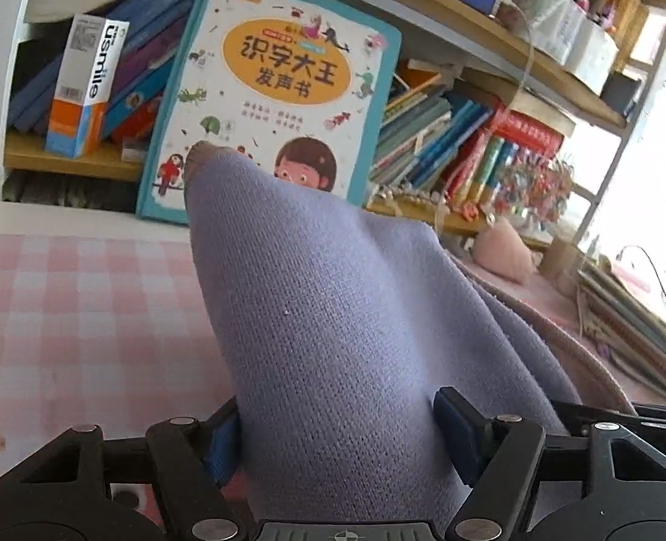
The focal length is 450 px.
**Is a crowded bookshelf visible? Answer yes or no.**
yes

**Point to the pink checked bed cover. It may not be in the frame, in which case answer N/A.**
(16,308)

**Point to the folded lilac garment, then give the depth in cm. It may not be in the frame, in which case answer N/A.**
(341,332), 13.7 cm

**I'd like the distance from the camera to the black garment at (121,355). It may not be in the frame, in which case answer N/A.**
N/A

